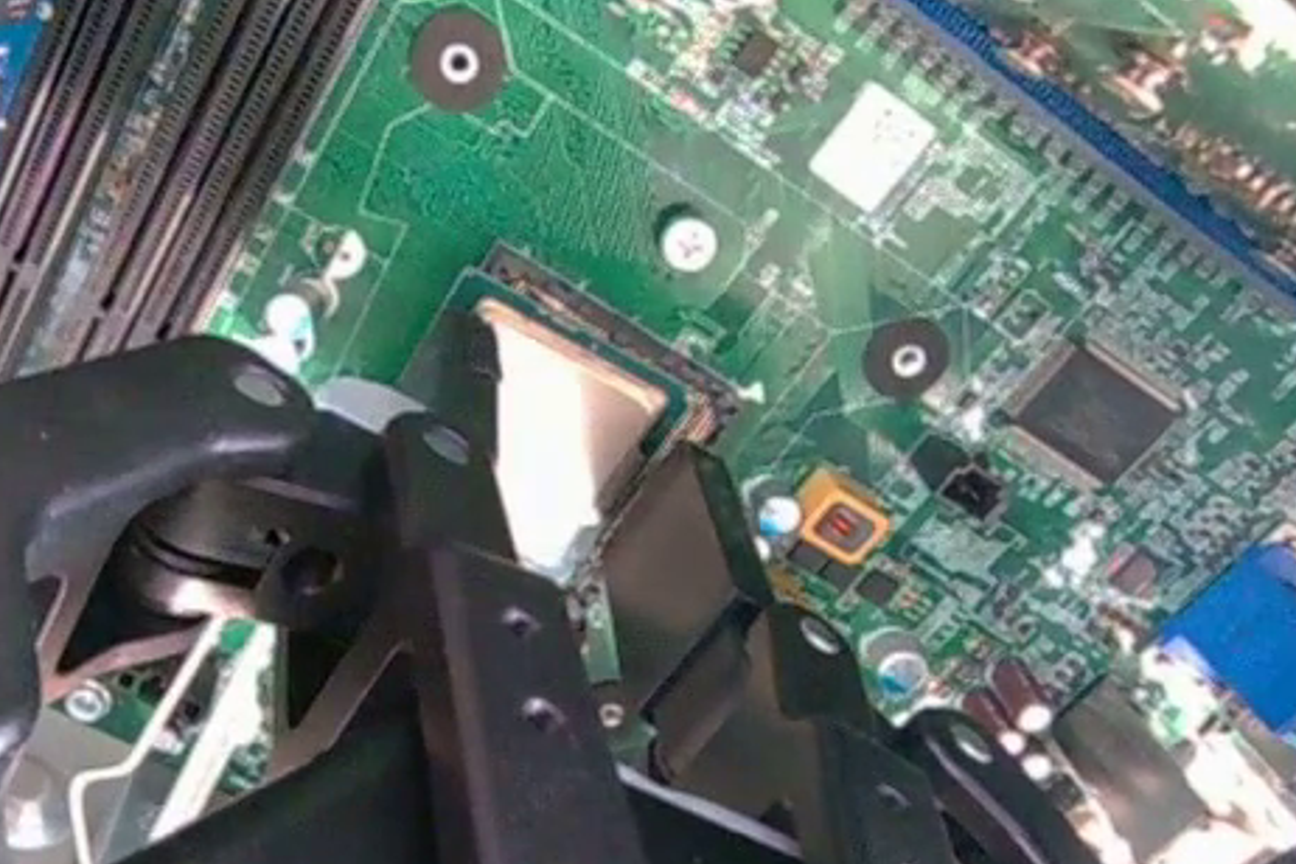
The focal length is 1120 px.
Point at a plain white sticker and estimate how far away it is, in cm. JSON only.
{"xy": [879, 138], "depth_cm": 14.4}
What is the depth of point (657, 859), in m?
0.086
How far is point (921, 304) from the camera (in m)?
0.155
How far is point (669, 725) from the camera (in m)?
0.133
